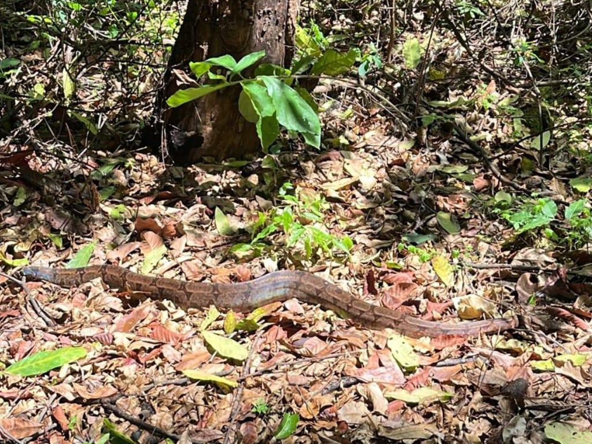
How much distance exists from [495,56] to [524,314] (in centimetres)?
343

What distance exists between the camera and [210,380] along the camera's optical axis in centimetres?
317

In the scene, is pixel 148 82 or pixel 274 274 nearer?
pixel 274 274

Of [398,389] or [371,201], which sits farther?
[371,201]

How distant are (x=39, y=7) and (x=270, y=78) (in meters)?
3.14

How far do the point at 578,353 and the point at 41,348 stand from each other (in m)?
2.99

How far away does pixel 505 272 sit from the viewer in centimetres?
407

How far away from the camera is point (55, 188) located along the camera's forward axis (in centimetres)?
477

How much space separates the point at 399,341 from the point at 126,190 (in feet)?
8.41

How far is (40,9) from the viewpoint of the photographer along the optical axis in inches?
220

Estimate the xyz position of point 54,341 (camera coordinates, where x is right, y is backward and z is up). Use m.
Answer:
(-1.38, -3.53, -0.69)

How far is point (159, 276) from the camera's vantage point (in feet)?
13.6

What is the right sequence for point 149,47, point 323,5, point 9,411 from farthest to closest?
point 323,5, point 149,47, point 9,411

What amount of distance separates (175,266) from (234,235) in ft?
1.66

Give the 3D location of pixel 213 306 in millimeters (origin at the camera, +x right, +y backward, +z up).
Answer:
(-514, -3834, -525)

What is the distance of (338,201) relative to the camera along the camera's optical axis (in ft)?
15.9

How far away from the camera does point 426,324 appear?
360 cm

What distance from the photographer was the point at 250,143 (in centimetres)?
519

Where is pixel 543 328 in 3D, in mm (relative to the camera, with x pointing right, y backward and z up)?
(1437, -3588, -618)

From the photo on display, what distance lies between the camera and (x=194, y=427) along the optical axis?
3.00 m

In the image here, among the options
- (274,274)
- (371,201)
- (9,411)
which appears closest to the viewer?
(9,411)

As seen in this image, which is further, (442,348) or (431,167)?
(431,167)

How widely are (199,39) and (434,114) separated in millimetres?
2202
